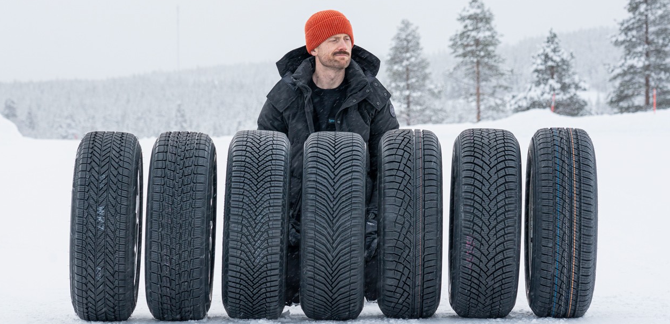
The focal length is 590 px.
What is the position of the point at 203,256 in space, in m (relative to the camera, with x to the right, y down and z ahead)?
(-0.77, 0.55, 3.45)

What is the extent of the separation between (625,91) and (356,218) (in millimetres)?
43132

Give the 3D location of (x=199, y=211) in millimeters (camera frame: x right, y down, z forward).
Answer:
(-784, 290, 3426)

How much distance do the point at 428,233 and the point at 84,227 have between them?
2.00 m

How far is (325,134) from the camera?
3621mm

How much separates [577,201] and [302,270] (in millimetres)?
1673

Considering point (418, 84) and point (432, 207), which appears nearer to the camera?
point (432, 207)

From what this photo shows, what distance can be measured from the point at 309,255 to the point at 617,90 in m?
42.9

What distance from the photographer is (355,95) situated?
4.64 m

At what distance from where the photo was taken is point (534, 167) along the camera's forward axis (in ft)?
11.9

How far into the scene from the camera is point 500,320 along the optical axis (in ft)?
11.6

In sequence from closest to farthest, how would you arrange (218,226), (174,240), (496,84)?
(174,240) → (218,226) → (496,84)

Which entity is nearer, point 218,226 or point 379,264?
point 379,264

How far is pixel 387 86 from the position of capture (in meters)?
46.5

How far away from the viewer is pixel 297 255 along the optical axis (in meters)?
4.17

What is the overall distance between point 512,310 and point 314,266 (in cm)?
147

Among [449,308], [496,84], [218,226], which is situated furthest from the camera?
[496,84]

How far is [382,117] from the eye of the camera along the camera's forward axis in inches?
194

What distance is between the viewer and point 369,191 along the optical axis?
4.53m

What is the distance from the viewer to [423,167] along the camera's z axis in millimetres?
3489

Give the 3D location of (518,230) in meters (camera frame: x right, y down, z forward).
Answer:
(1.08, 0.40, 3.48)

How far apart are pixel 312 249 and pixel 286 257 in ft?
0.80
